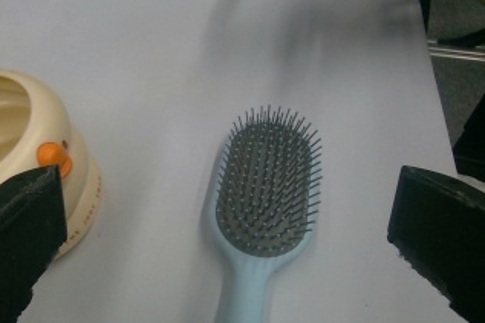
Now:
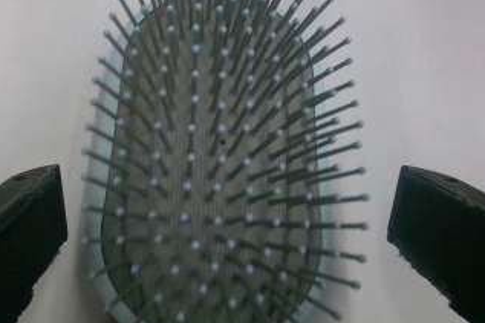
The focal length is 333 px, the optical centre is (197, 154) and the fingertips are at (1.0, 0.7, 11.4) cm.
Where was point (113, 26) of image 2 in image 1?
[230, 136]
